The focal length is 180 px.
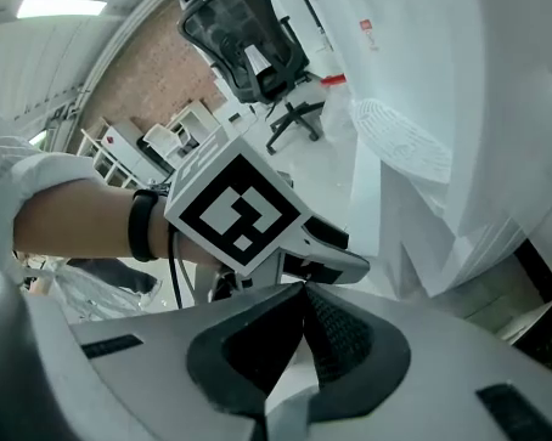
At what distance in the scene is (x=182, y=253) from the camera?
14.3cm

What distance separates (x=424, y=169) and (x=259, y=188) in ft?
0.516

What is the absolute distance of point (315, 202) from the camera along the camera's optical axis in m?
0.859

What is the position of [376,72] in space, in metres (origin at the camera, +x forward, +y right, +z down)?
(0.179, 0.134, -0.205)

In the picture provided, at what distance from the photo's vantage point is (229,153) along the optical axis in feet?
0.283

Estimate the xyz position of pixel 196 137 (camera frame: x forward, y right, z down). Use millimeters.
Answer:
(3076, -1500, -1461)

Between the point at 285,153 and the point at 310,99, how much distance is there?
873mm

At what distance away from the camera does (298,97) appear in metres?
1.824

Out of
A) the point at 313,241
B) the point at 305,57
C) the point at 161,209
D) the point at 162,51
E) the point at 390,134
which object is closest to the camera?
the point at 161,209

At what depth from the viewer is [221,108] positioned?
10.331 feet

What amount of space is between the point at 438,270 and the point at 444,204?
307 mm

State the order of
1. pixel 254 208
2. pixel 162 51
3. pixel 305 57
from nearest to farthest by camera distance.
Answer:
pixel 254 208 < pixel 305 57 < pixel 162 51

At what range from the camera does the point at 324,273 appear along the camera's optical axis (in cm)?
15.8

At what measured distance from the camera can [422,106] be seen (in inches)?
5.02

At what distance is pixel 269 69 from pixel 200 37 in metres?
0.448

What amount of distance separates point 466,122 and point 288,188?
11.3cm

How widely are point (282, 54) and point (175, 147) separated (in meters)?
2.584

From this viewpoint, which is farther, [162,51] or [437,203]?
[162,51]

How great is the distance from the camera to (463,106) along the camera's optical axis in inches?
2.20

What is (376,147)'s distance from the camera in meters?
0.186

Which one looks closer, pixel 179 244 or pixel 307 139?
pixel 179 244

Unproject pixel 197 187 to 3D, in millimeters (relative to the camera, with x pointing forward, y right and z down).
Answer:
(91, -40, -16)

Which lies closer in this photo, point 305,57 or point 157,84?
point 305,57
